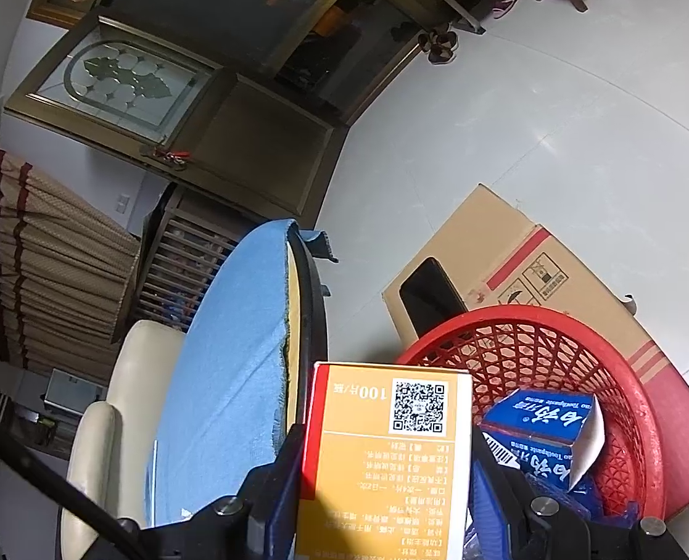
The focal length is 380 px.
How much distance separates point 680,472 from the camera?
6.65 inches

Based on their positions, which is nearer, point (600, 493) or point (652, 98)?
point (600, 493)

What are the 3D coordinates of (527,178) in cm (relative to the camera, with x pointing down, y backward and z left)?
(-32.4, -102.7, -54.2)

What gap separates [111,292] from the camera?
10.535ft

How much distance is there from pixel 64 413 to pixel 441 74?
5118 millimetres

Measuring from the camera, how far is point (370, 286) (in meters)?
1.503

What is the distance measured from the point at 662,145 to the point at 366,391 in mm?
1027

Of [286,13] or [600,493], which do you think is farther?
[286,13]

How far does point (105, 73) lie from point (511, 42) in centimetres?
216.0

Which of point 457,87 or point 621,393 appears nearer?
point 621,393

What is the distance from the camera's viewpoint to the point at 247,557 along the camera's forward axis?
59 millimetres

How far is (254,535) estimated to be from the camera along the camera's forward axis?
64mm

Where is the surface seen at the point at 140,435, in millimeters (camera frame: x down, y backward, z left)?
(437, -946, 622)

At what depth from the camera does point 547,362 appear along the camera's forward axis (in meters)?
0.247

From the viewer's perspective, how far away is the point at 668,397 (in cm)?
20.5

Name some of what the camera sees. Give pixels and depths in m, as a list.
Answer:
- medicine box (383, 491): 0.088 m

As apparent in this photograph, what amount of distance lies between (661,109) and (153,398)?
67.24 inches

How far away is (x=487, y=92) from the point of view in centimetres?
137.4
